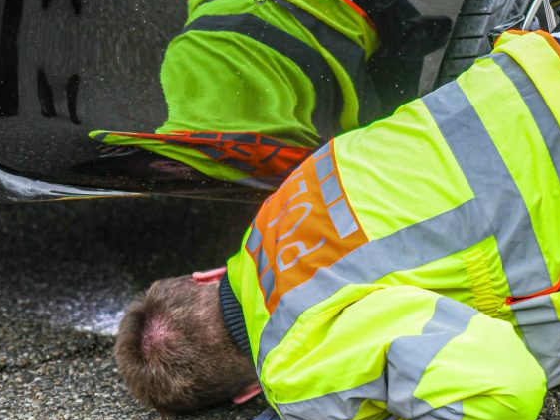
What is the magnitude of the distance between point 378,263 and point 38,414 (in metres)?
1.22

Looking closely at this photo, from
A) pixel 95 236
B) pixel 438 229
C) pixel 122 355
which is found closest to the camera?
pixel 438 229

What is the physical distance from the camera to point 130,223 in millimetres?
7534

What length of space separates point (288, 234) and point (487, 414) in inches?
23.3

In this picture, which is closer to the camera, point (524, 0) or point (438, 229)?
point (438, 229)

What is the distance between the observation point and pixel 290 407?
13.9 ft

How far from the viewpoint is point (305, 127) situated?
5121mm

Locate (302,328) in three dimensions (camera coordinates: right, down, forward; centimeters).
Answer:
(4, 20, 411)

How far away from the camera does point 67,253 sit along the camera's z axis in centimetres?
707

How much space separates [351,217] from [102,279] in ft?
8.33

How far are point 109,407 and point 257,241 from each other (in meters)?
0.81

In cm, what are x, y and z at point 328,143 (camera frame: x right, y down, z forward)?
(9, -12, 467)

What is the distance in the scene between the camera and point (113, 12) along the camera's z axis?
4.74 m

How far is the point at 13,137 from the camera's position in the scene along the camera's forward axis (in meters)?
4.90

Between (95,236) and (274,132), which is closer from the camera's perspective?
(274,132)

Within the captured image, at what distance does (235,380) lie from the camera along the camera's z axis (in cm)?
480

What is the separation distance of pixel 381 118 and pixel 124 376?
2.54 feet

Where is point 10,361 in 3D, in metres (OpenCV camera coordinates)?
(-0.61, 0.34, 5.63)

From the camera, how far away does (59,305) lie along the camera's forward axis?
6.31m

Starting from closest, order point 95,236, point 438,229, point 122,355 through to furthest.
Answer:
point 438,229
point 122,355
point 95,236

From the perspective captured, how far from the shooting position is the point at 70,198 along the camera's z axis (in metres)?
5.16

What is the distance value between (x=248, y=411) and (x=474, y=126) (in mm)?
1157
